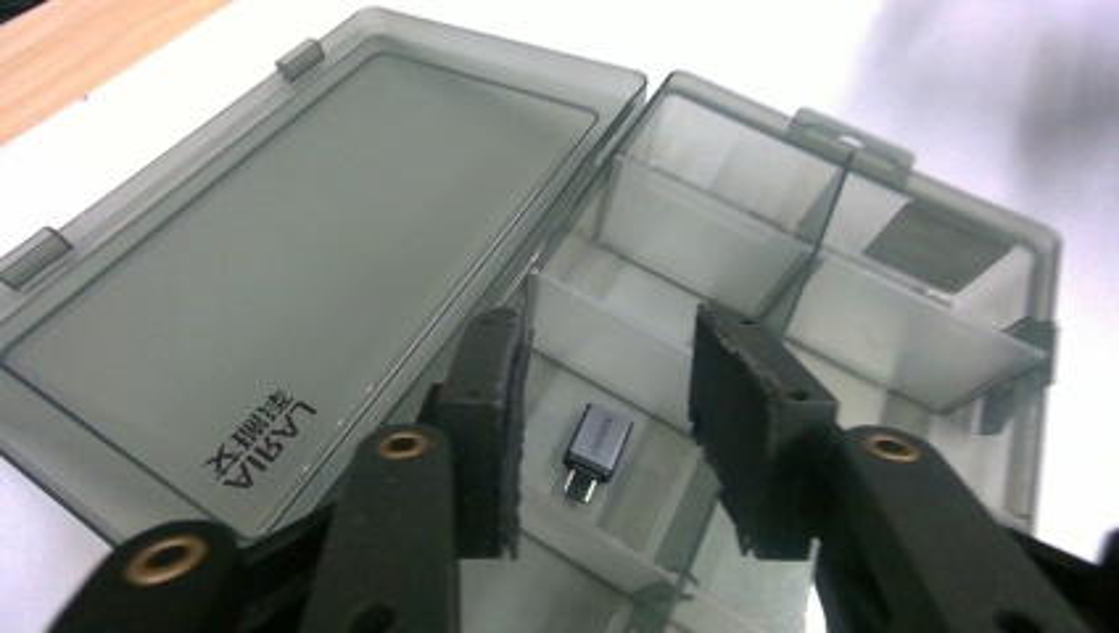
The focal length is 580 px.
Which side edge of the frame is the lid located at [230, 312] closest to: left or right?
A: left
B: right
A
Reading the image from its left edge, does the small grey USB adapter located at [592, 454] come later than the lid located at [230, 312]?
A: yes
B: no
A
